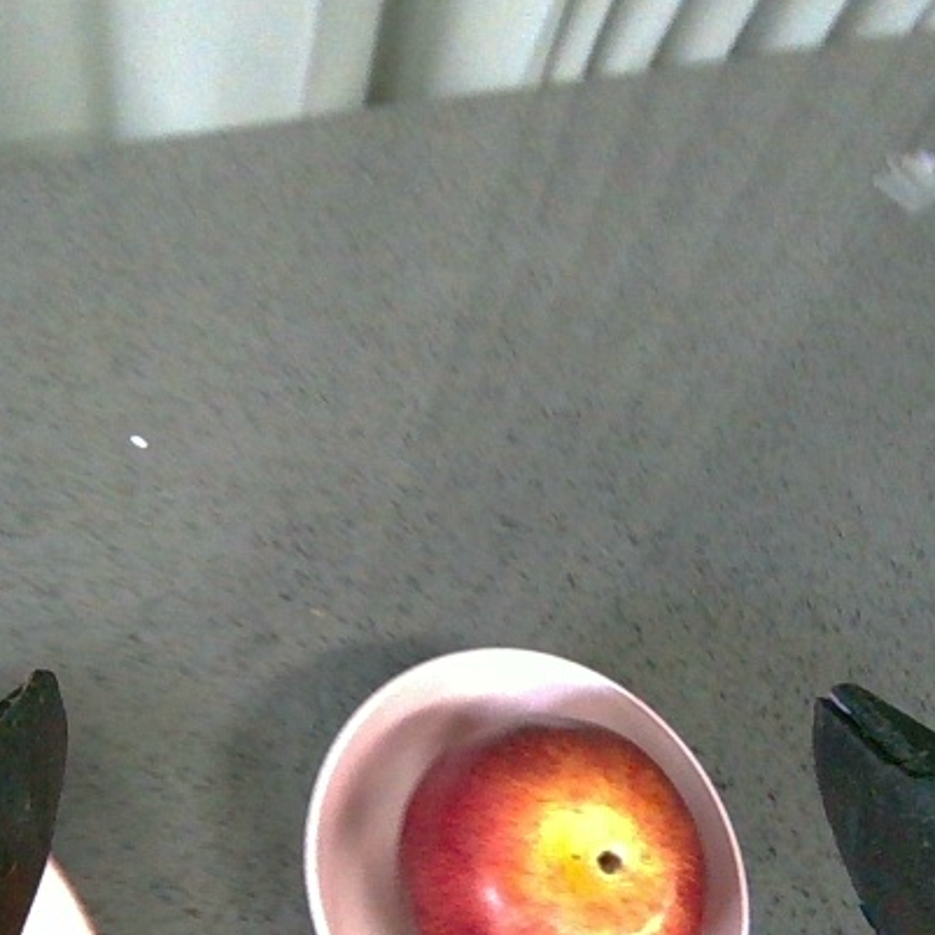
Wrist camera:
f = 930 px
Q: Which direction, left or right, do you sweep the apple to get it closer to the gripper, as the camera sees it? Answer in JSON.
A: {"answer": "left"}
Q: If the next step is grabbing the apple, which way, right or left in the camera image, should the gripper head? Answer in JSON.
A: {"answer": "right"}
